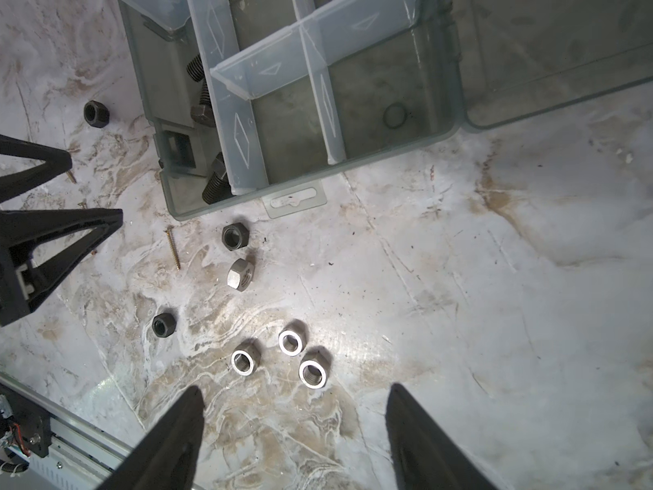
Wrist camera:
Prompt: If the thin brass screw at x=180, y=266 were shoved to the right across the picture, would it head toward the edge or the middle?
Response: the middle

Prompt: Which half, bottom or top, does the thin brass screw at x=180, y=266 occupy after the frame is given a three-quarter turn clockwise?
Response: bottom

Prompt: To approach the black nut at x=234, y=232 from its side facing away from the gripper, should you come in from the right or left, in the camera's view?
Response: left

